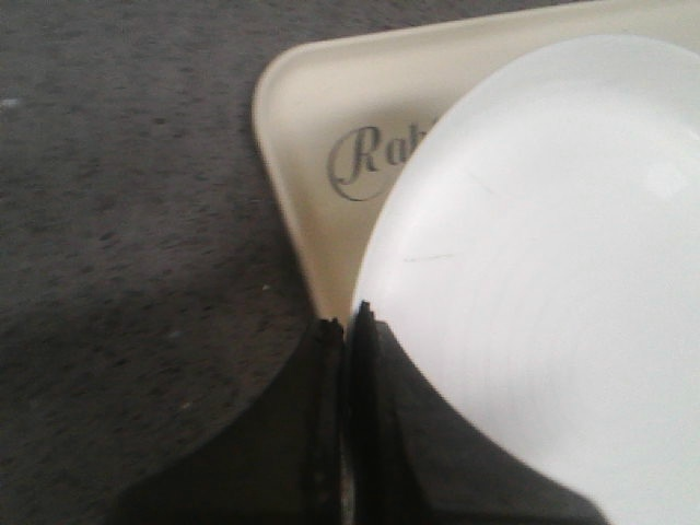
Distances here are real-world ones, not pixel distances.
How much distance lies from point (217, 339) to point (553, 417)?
118 millimetres

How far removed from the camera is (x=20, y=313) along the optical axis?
17.6cm

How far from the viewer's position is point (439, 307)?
0.161m

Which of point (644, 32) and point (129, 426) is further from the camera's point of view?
point (644, 32)

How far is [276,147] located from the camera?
0.714 feet

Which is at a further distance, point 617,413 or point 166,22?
point 166,22

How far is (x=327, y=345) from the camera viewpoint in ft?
0.360

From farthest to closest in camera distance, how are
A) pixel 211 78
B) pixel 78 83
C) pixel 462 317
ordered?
pixel 211 78
pixel 78 83
pixel 462 317

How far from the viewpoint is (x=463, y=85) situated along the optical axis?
0.270 metres

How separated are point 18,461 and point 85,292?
0.055m

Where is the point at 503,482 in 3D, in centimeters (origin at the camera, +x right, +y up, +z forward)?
(1.8, -2.9, 6.3)

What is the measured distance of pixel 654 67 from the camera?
17.0 centimetres

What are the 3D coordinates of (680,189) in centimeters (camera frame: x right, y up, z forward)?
(11.4, 1.7, 18.8)

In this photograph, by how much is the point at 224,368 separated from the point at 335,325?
0.091 meters

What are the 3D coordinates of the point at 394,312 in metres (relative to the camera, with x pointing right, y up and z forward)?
(0.013, -0.022, 0.156)

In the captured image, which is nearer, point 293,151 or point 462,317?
point 462,317

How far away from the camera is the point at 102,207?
0.193 m

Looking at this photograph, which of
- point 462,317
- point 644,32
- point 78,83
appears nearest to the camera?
point 462,317

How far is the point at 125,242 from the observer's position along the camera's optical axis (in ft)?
0.634

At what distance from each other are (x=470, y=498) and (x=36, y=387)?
0.529ft

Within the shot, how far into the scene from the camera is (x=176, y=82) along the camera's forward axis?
216 mm

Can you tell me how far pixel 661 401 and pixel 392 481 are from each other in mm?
150

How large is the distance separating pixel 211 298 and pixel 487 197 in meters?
0.106
